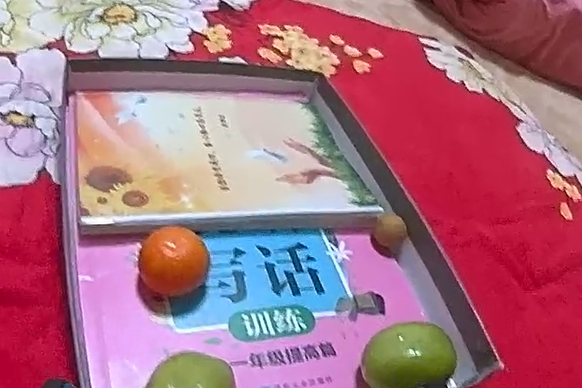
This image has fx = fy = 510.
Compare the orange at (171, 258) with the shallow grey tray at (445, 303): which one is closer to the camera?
Looks like the orange.
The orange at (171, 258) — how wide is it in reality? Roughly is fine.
4 centimeters, roughly.
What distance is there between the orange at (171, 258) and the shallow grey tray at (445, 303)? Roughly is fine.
approx 18 centimeters
